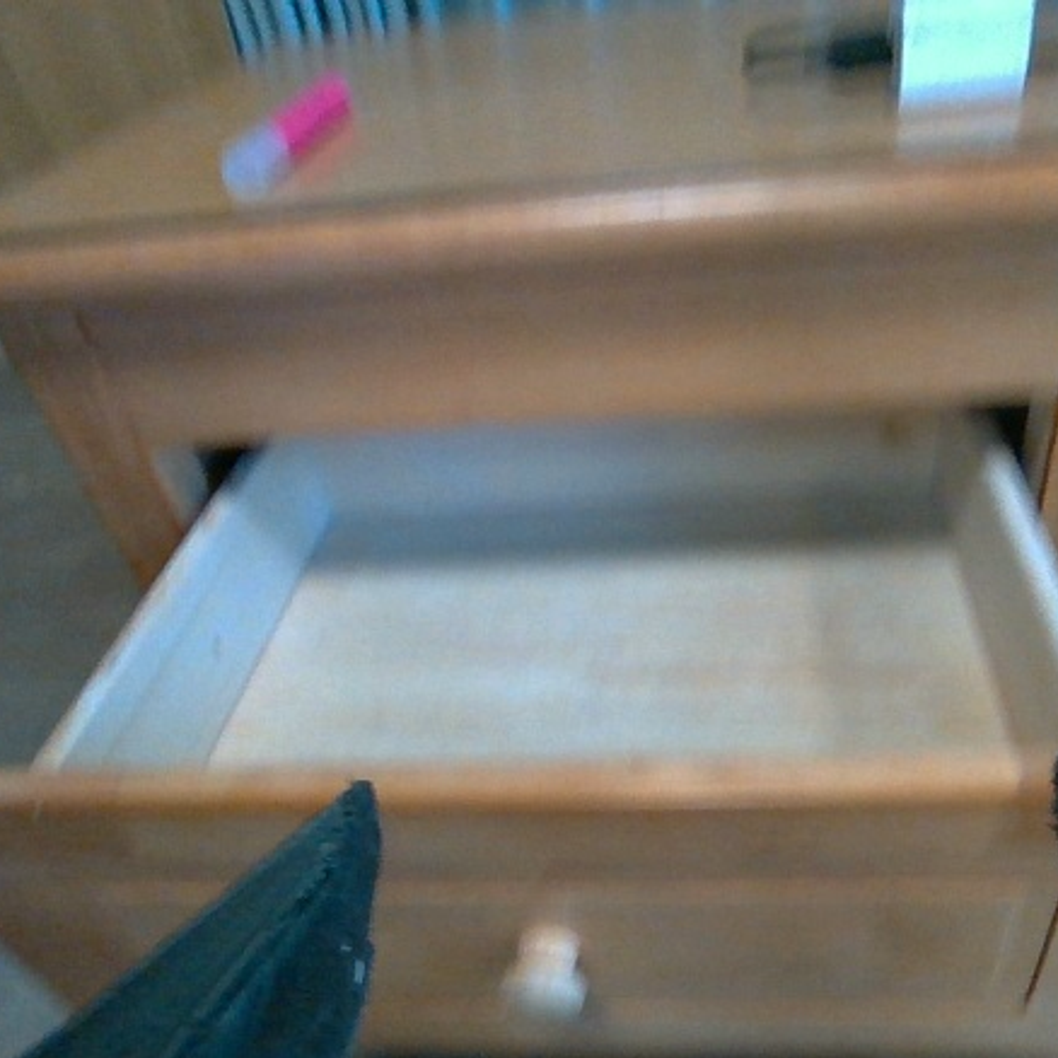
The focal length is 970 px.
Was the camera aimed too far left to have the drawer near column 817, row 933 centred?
yes
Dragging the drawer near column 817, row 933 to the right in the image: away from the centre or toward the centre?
away from the centre
